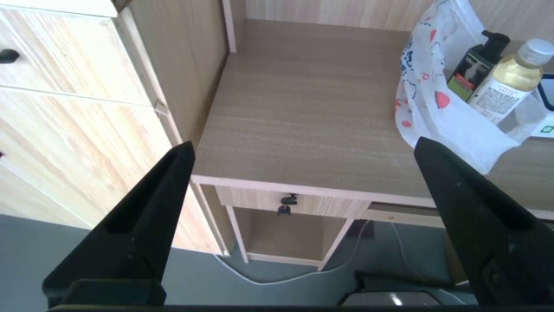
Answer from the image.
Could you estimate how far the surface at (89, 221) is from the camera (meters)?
0.896 meters
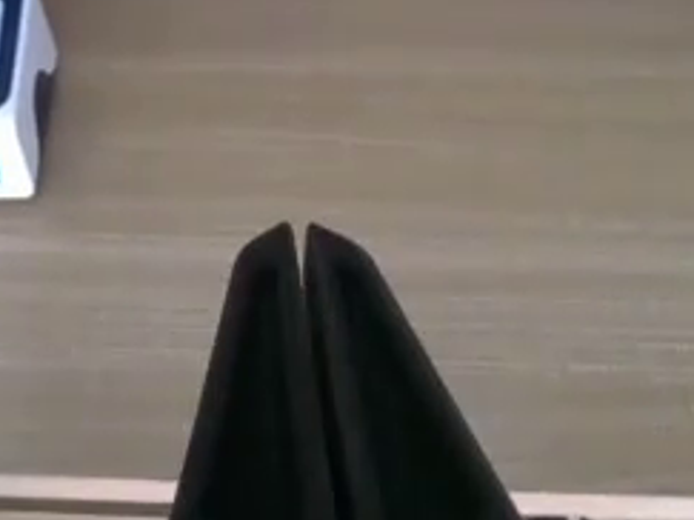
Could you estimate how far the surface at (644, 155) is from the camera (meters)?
0.558 meters
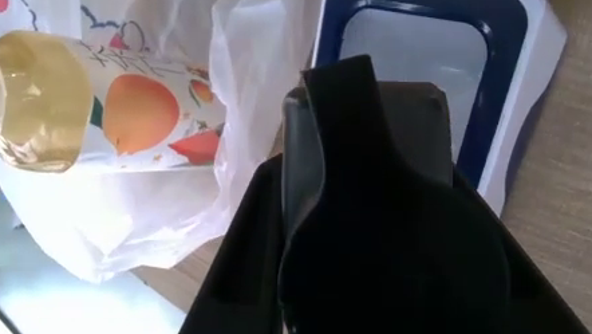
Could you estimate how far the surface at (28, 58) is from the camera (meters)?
0.200 meters
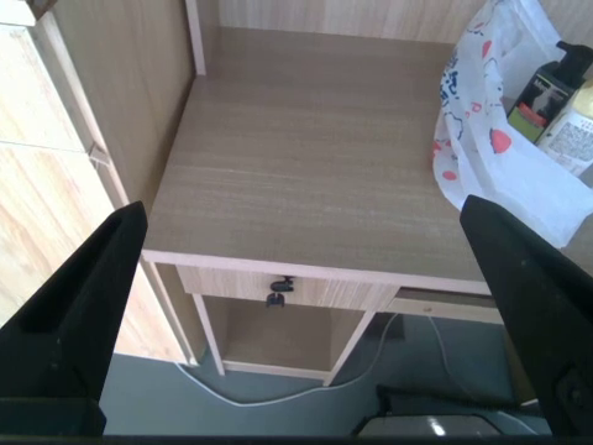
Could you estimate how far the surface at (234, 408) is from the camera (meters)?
1.003 meters
